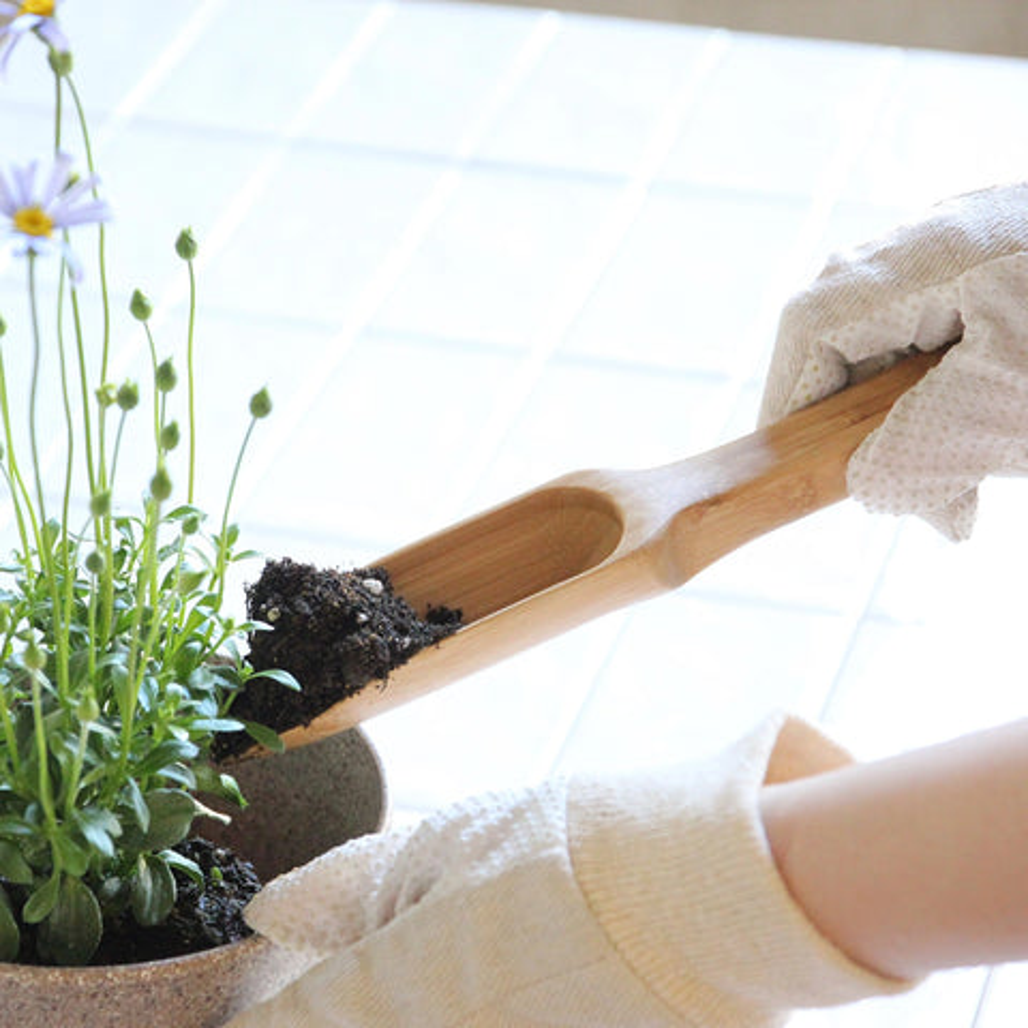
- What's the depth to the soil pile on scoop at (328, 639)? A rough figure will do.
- ~92 cm
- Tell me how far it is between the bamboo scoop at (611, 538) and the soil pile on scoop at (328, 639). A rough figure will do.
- ~10 cm
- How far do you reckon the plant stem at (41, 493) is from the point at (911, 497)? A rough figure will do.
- ~30 cm
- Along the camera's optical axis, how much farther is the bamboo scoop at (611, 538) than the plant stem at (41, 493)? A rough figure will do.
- ~16 cm
